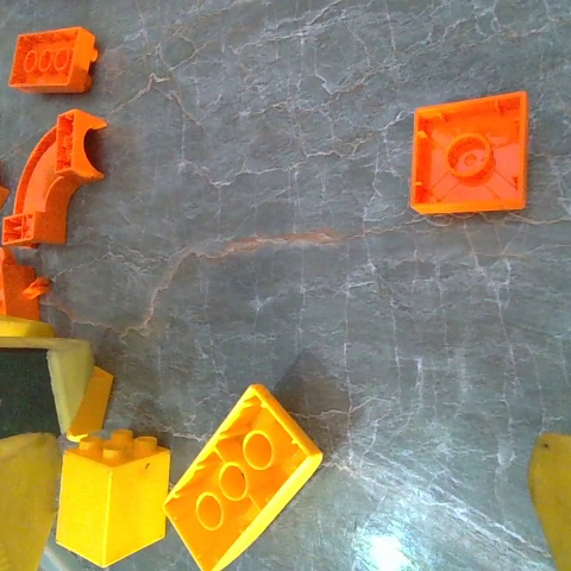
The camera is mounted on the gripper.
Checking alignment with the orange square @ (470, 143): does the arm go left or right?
right
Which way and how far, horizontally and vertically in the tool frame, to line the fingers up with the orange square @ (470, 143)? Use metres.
right: 0.053; up: 0.049
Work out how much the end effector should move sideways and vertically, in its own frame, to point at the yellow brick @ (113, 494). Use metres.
left: 0.071; down: 0.081
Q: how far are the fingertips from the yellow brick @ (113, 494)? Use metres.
0.122
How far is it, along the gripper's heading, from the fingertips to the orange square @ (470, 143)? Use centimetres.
7.4
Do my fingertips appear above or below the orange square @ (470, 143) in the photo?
below
